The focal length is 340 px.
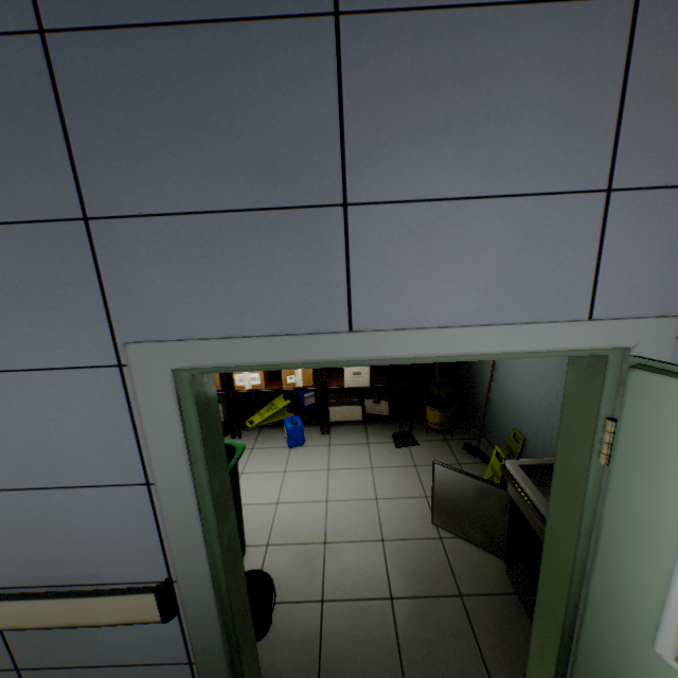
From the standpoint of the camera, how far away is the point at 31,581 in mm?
1449

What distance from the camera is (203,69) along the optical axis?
96 centimetres

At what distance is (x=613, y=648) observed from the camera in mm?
1279

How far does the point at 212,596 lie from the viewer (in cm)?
144

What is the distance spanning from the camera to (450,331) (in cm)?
114

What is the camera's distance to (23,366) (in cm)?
119

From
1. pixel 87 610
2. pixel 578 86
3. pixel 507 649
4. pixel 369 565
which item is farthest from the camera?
pixel 369 565

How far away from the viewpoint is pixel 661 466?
3.46 ft

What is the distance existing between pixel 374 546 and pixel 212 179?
2.99 meters

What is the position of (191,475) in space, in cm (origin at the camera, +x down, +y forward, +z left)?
(52, 128, 56)

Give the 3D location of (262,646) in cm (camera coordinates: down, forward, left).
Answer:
(199, 220, 50)

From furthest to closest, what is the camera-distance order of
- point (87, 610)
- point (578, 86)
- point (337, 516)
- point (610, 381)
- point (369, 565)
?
point (337, 516) > point (369, 565) > point (87, 610) > point (610, 381) > point (578, 86)

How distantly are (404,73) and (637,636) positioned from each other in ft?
6.61

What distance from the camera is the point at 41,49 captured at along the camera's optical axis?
37.3 inches

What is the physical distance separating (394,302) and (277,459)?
354cm

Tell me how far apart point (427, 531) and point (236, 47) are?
11.2ft

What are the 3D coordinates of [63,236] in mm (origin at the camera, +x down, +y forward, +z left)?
(-325, 1078, 878)

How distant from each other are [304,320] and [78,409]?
0.90m

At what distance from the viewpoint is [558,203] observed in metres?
1.05

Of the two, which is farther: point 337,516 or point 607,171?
point 337,516

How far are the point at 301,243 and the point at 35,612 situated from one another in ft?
6.17

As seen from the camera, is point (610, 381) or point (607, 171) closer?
point (607, 171)

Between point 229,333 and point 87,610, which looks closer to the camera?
point 229,333
